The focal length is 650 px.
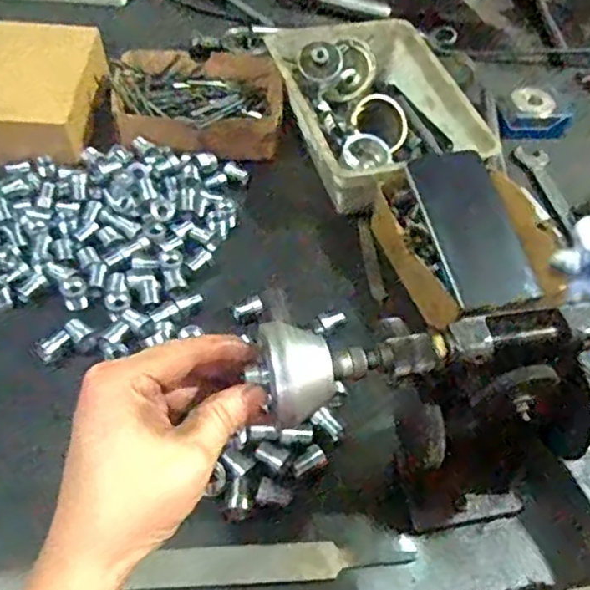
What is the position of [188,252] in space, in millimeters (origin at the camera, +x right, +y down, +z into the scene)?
(-97, -38, 590)

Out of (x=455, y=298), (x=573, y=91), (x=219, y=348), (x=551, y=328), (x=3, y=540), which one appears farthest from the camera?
(x=573, y=91)

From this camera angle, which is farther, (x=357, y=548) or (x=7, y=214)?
(x=7, y=214)

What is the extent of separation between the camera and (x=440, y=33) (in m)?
0.867

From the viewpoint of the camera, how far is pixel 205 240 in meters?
0.596

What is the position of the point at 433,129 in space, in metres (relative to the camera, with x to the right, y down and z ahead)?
(0.153, -0.183, 0.721)

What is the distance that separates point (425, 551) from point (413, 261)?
239 millimetres

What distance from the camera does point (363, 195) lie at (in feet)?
1.976

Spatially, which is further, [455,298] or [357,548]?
[455,298]

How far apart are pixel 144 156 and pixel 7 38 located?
0.211 m

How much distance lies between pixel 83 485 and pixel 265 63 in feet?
1.917

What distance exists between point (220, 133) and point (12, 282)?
256 mm

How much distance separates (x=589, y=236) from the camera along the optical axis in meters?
0.451

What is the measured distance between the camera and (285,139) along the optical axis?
686mm

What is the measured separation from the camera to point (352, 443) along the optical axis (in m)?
0.465

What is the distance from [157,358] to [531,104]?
633 millimetres

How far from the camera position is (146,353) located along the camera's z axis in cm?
28.6

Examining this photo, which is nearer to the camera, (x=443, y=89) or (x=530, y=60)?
(x=443, y=89)

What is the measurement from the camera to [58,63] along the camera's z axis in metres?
0.672

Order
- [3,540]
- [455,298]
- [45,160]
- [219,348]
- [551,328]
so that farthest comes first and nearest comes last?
[45,160], [455,298], [3,540], [551,328], [219,348]

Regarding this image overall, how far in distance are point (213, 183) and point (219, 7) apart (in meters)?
0.379

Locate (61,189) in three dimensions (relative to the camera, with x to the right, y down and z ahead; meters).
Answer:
(-0.220, -0.099, 0.615)

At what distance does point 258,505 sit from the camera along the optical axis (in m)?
0.433
